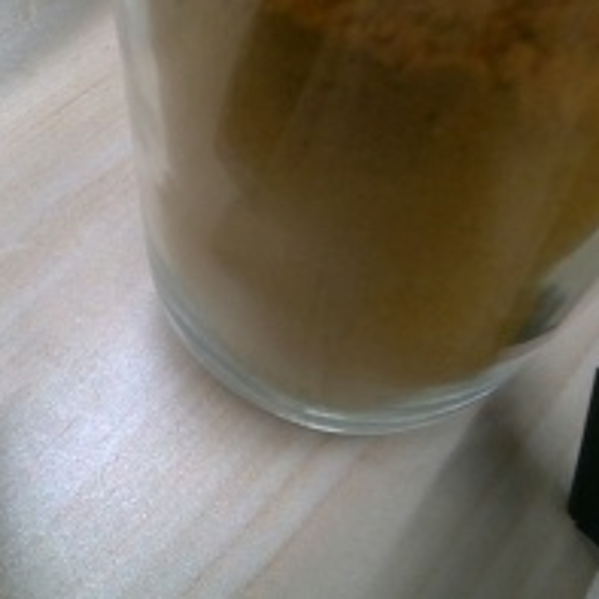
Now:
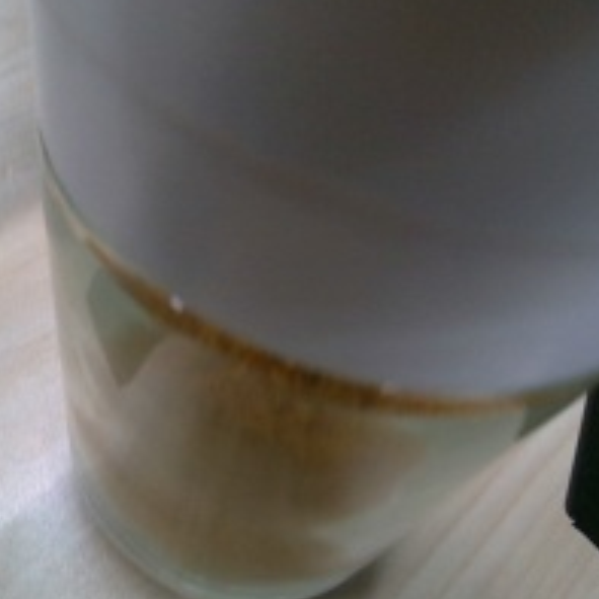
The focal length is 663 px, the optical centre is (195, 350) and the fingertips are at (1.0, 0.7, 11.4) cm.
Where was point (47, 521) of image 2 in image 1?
[136, 373]
